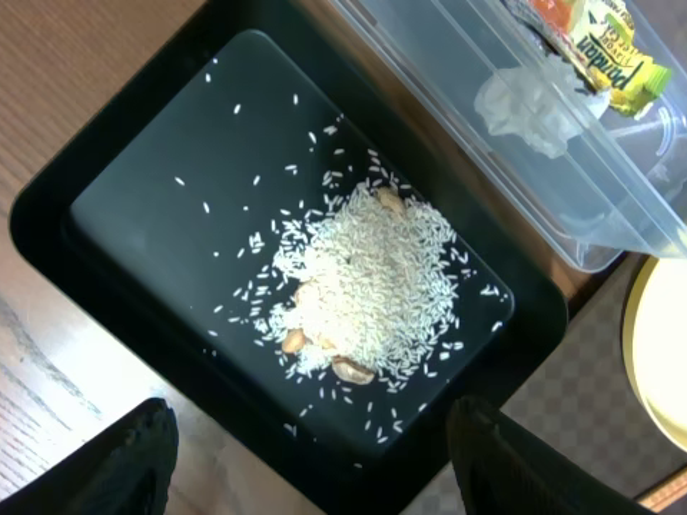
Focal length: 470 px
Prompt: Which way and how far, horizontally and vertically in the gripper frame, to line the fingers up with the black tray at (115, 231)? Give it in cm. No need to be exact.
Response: left by 11; down by 3

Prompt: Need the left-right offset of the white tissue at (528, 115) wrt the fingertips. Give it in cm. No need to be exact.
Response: right by 11

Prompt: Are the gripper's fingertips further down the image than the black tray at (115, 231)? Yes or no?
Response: Yes

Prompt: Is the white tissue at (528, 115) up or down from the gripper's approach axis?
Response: up

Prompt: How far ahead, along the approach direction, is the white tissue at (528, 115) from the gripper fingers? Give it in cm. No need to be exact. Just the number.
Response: 18

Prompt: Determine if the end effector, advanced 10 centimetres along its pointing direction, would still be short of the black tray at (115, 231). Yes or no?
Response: Yes

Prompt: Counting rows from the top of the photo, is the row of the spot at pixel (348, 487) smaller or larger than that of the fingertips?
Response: Larger

